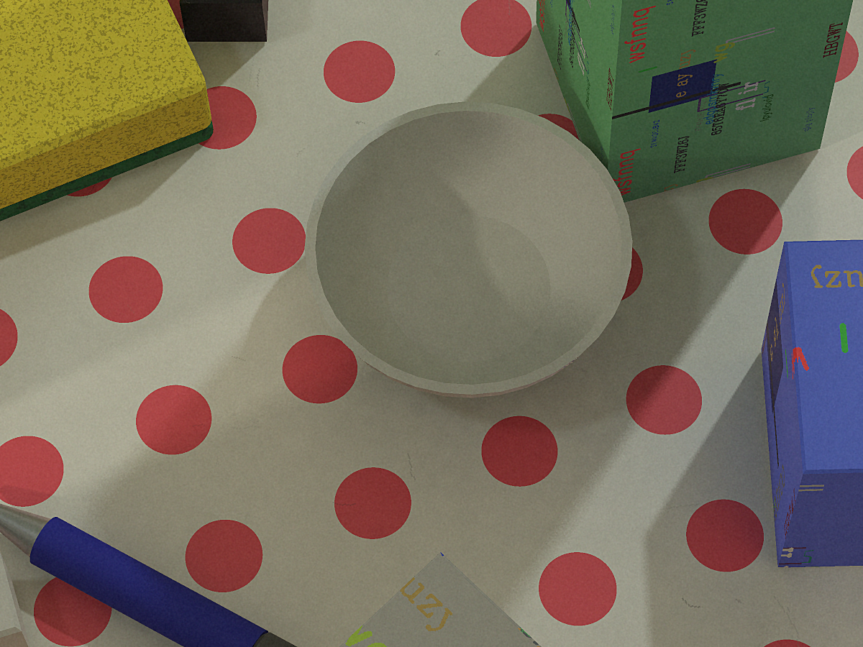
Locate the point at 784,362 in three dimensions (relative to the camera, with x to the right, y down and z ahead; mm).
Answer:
(95, 11, 778)

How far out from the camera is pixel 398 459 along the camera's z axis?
2.701ft

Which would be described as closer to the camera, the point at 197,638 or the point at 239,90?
the point at 197,638

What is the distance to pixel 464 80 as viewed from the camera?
2.873 ft

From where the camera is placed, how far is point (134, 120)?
839 millimetres

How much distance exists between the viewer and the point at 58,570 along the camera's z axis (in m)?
0.799

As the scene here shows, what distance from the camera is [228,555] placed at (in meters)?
0.811

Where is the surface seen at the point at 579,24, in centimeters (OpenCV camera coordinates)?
(4.2, -8.4, 81.6)

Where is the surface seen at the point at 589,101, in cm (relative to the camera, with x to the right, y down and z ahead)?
(4.5, -6.4, 83.3)

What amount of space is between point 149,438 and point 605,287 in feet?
0.450

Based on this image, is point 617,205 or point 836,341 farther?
point 617,205

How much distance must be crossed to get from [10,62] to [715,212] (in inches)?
8.32

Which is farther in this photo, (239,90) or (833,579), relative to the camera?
(239,90)

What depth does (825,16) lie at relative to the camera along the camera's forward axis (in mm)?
790

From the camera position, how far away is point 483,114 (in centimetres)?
83.5

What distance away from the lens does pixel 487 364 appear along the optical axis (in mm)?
830

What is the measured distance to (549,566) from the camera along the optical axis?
809 millimetres

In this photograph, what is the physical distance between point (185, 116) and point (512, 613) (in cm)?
17.6

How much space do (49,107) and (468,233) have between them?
12.7cm

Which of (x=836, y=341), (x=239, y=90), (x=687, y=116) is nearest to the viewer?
(x=836, y=341)

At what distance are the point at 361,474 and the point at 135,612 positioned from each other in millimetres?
77

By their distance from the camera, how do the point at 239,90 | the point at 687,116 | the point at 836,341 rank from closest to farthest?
the point at 836,341 < the point at 687,116 < the point at 239,90

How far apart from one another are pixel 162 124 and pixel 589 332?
5.66 inches
